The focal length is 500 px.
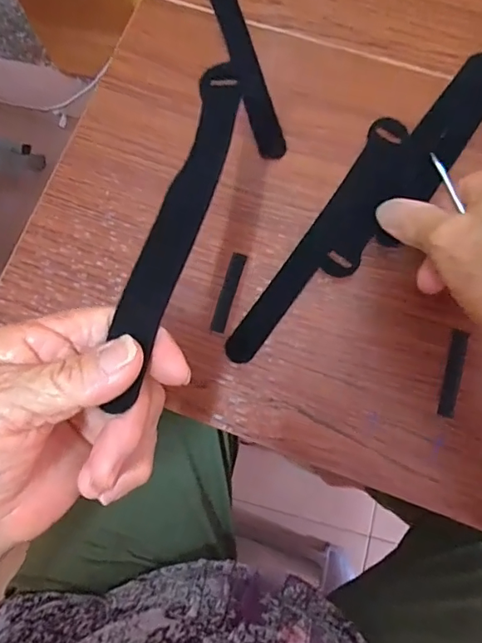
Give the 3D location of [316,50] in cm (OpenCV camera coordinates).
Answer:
(5.7, -20.4, 37.4)

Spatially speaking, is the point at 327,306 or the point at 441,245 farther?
the point at 327,306

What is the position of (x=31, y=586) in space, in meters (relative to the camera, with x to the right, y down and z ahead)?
(-0.160, 0.202, 0.380)

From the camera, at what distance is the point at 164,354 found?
203 mm

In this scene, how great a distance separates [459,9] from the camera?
1.225ft

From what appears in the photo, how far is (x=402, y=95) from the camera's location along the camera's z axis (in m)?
0.356

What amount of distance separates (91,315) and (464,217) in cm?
18.4

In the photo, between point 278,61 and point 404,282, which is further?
point 278,61

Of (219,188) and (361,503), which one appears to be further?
(361,503)

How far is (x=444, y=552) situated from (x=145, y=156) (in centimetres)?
39.5

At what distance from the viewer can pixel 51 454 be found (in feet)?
0.693

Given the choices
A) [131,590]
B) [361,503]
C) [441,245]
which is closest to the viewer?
[441,245]

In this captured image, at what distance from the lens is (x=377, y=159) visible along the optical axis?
342 millimetres

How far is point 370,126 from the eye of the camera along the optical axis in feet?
1.147

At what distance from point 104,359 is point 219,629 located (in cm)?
21.0

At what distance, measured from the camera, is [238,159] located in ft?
1.143

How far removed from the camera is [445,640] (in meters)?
0.386

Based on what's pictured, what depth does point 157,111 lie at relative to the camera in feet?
1.194

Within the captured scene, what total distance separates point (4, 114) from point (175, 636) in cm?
110.4

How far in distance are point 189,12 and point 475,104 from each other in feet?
0.729

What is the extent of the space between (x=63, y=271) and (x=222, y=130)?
152 mm

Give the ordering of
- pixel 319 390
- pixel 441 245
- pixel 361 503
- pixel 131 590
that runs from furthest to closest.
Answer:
pixel 361 503 → pixel 131 590 → pixel 319 390 → pixel 441 245

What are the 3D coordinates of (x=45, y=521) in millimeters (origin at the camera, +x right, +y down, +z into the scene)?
(-85, 86, 215)
